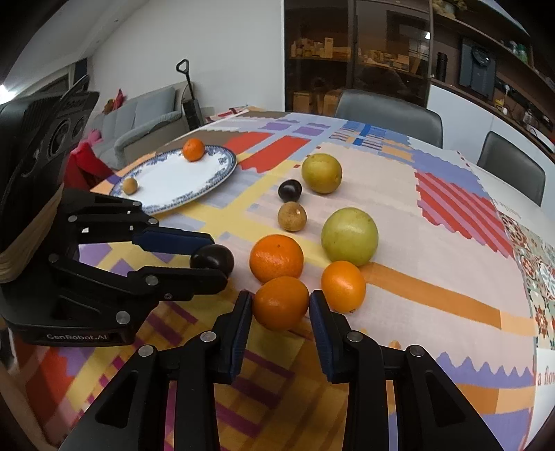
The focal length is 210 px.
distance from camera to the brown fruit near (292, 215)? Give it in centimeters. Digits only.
19.3
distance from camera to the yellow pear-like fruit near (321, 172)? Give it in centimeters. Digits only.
22.7
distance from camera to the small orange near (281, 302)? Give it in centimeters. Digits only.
11.0
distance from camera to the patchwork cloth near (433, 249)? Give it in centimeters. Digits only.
18.6
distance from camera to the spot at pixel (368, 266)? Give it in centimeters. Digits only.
17.5
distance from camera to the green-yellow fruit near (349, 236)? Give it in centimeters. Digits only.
15.3
